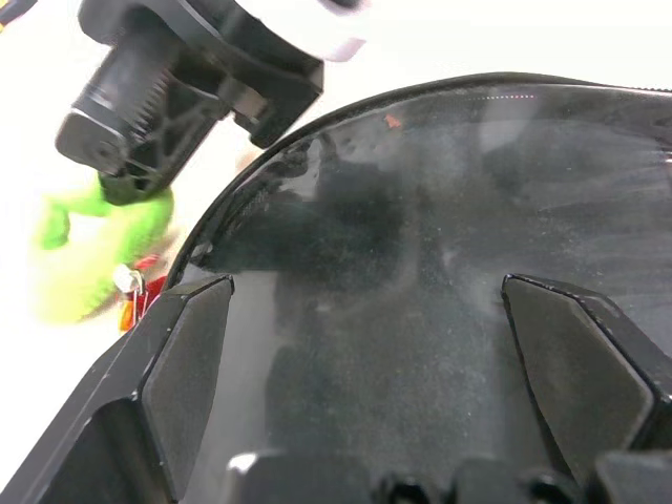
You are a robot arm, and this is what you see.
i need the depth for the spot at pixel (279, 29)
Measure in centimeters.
9.8 centimeters
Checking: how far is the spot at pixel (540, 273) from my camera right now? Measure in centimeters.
11.2 centimeters
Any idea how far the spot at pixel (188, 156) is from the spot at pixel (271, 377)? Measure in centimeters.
7.7 centimeters
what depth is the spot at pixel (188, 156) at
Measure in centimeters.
13.6 centimeters
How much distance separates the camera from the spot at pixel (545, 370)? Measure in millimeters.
86 millimeters
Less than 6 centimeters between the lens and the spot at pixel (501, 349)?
no
